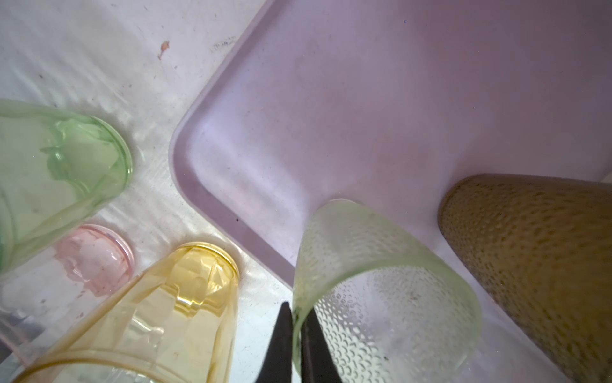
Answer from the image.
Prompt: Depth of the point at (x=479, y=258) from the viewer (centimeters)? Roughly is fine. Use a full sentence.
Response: The point at (x=479, y=258) has a depth from the camera of 11 centimeters.

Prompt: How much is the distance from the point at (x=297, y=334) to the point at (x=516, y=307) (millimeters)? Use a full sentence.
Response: The actual distance between the point at (x=297, y=334) and the point at (x=516, y=307) is close to 95 millimeters.

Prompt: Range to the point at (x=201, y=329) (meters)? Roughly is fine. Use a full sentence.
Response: Measured from the camera, the point at (x=201, y=329) is 0.11 meters away.

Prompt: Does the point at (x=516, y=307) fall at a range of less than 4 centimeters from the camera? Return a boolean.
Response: false

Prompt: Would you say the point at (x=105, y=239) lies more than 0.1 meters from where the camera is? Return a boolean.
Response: true

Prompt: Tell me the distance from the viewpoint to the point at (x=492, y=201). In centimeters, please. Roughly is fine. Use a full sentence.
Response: From where the picture was taken, the point at (x=492, y=201) is about 11 centimeters away.

